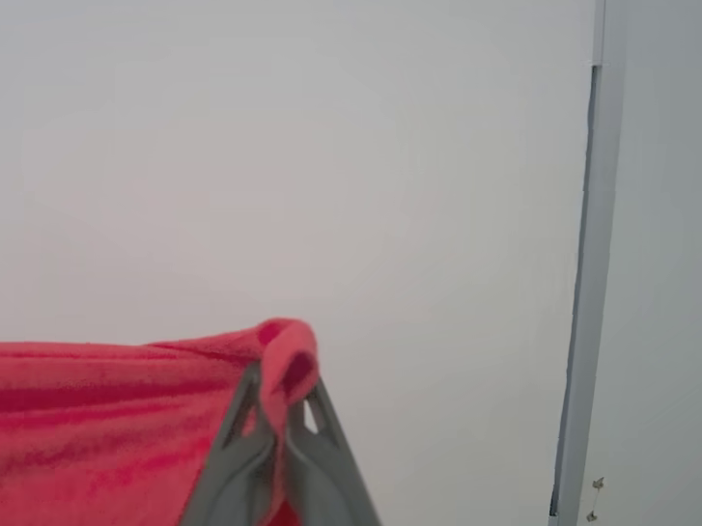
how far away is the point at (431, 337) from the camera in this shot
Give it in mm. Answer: approx. 422 millimeters
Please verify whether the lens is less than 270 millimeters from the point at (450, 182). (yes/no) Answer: no
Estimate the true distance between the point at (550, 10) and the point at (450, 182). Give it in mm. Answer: approx. 164 millimeters
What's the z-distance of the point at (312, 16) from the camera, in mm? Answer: approx. 404 millimeters
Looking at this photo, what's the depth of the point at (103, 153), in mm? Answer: approx. 378 millimeters
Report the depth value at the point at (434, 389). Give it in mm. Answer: approx. 415 millimeters
